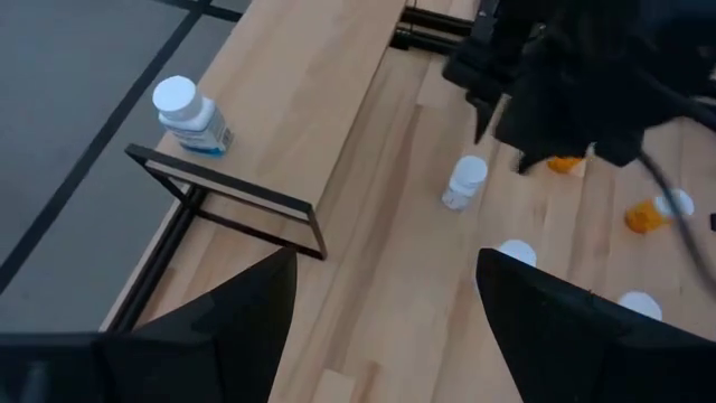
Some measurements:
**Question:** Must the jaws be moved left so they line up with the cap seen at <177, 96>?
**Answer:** Yes

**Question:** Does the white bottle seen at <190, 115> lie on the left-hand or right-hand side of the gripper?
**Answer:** The white bottle seen at <190, 115>? left.

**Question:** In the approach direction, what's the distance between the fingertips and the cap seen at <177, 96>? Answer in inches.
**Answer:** Looks like 9 inches.

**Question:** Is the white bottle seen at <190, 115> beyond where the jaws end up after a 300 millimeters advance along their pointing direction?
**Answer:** No

